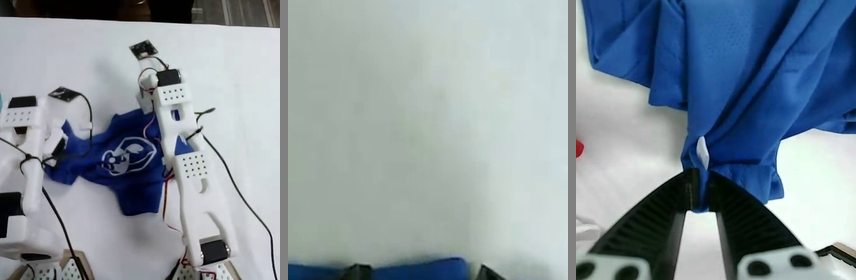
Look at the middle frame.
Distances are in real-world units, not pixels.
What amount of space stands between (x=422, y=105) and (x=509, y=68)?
0.065ft

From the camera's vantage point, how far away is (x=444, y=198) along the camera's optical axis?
0.412 ft

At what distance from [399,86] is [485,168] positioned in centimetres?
2.6

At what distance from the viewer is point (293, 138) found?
0.12 meters

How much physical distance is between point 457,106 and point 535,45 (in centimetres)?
2.0

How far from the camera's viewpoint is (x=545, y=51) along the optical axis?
0.12 meters

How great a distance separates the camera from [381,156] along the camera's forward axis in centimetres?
12.3

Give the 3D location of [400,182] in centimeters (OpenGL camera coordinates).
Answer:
(-0.6, -0.9, -12.4)

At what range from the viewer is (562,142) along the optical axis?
0.414 ft

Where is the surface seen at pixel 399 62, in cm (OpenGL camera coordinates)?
(-0.6, 1.6, -12.1)

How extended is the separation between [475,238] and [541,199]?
0.056 feet

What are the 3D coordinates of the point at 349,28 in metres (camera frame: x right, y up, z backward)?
(-0.016, 0.023, -0.120)

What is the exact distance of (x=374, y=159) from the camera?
12.3cm

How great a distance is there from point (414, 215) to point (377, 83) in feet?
0.10

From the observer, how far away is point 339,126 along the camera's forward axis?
0.12 meters

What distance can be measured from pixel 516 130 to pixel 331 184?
4.2cm

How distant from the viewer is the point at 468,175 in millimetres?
125

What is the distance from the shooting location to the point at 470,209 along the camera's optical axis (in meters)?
0.13
